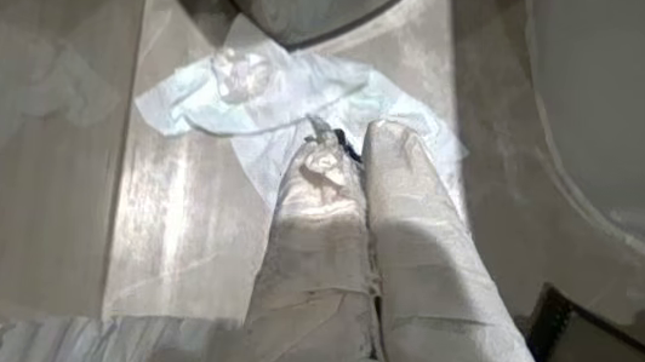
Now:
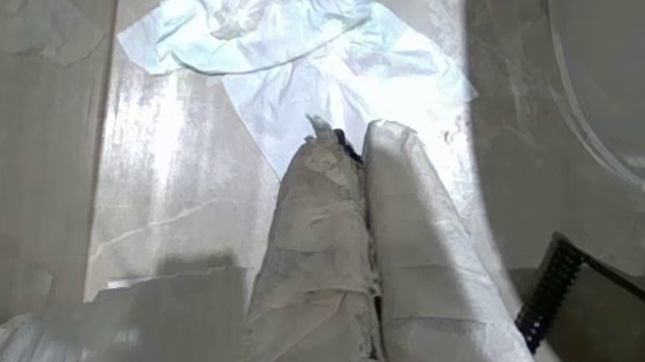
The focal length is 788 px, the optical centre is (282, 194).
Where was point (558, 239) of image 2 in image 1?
[548, 288]
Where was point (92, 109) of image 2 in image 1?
[110, 168]
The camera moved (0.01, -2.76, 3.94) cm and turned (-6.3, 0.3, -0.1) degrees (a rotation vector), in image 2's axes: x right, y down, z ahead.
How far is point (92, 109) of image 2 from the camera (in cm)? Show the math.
Same point in image 1: (110, 168)
Lens distortion: small
Without the rotation = (110, 168) rotated by (6.3, -0.3, 0.1) degrees = (104, 80)
Parallax in y = 80 − 109 = -29 px
Pixels from centre = 80 − 194 = -114 px
Depth = (focal length × move down − pixels from centre × move ahead) ÷ parallax = (788 × (-2.76) − (-114) × 3.94) ÷ (-29) = (-2174.88 − (-449.16)) ÷ (-29) = -1725.72 ÷ (-29) = 59.5 cm
